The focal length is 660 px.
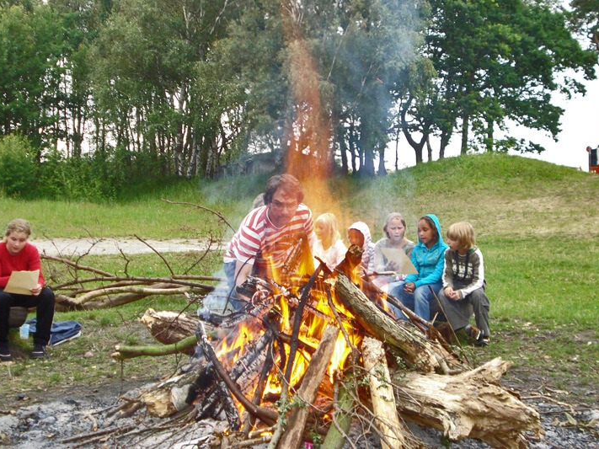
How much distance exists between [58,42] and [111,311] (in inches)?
1078

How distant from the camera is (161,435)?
3678 millimetres

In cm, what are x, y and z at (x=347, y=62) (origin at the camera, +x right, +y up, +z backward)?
(164, 554, -2269)

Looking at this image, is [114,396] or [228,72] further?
[228,72]

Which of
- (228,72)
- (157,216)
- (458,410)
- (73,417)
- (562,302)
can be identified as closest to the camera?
(458,410)

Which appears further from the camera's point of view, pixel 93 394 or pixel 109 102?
pixel 109 102

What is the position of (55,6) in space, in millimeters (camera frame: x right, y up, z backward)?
(-12852, 11483, -35198)

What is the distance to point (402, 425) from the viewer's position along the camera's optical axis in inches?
139

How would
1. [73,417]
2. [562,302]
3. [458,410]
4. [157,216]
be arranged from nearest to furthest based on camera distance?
[458,410] < [73,417] < [562,302] < [157,216]

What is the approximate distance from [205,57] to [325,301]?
24761 millimetres

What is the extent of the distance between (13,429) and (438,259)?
434cm

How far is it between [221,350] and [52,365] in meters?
2.85

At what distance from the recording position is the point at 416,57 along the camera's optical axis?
23189 mm

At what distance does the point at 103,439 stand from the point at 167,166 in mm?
26840

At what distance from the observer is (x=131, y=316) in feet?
26.4

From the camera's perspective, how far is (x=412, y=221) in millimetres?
18675

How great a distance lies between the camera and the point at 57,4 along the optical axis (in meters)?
35.3

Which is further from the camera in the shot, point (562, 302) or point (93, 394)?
point (562, 302)

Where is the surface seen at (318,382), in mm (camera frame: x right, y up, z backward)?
(102, -827, -3485)

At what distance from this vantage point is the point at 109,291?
27.6 ft

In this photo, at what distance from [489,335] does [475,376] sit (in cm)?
300

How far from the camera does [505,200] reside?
21.0 m

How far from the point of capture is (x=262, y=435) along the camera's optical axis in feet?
11.2
